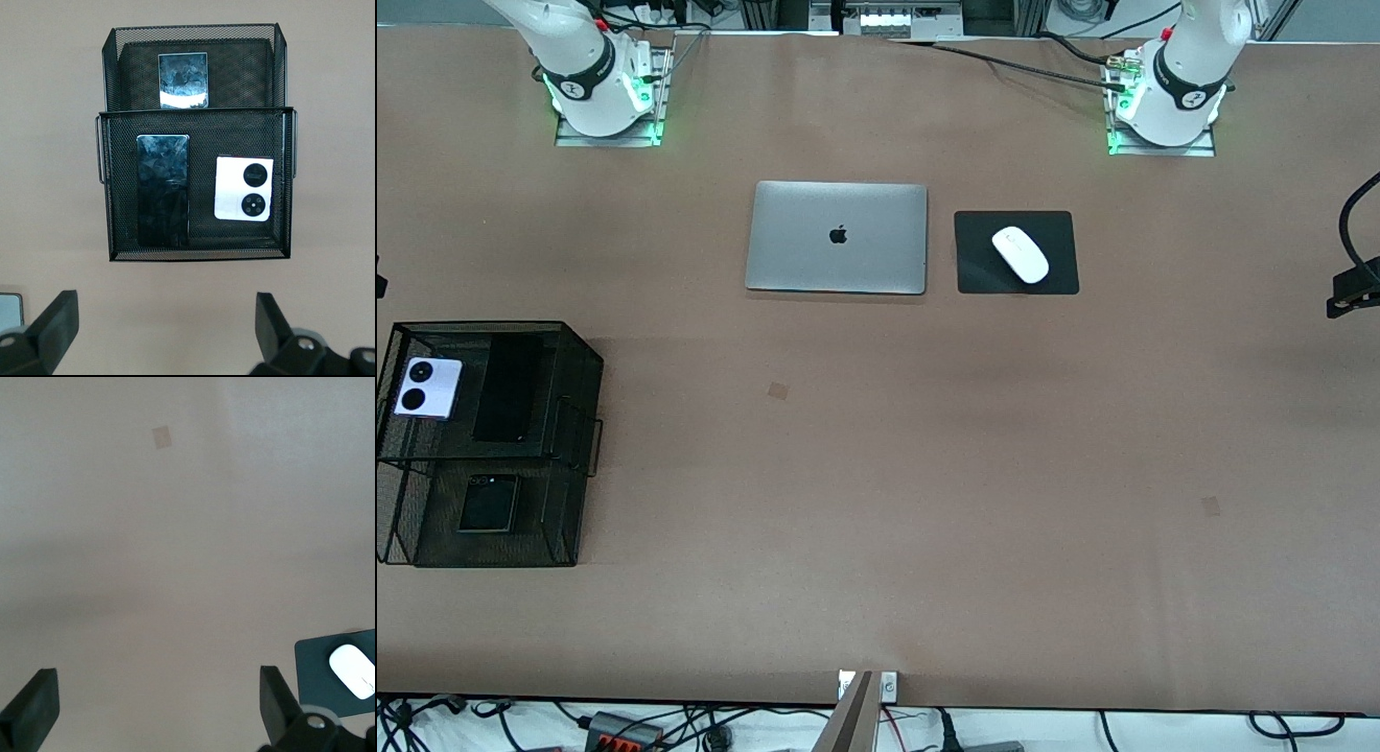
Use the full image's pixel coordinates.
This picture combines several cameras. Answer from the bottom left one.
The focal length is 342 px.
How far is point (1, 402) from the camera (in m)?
0.478
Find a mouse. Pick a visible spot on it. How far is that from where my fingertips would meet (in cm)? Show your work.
Where the fingertips would meet: pixel (160, 673), depth: about 16.4 cm
Mouse: pixel (355, 669), depth: about 56.6 cm
Forward = object depth - fingertip depth = 56.6 - 16.4 = 40.2 cm
Right of the fingertips: about 30.1 cm
Down from the fingertips: about 14.7 cm
Straight-line distance = sqrt(forward^2 + right^2 + down^2) = sqrt(40.2^2 + 30.1^2 + 14.7^2) = 52.3 cm
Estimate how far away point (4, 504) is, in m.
0.505
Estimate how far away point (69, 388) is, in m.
0.479
